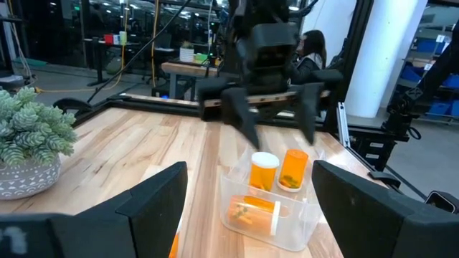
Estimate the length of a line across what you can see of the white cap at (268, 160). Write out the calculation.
Real size ≈ 4.5 cm
Opposite edges: (252, 160), (278, 160)
Size in the image = 278 - 252 = 26 px
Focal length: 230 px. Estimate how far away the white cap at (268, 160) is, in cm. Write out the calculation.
Distance = focal length × real size / size in the image = 230 × 4.5 / 26 = 39.8 cm
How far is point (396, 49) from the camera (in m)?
3.243
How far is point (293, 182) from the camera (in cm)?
42.9
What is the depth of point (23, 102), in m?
0.317
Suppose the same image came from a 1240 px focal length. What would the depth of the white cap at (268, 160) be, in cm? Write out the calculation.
Distance = focal length × real size / size in the image = 1240 × 4.5 / 26 = 214.6 cm
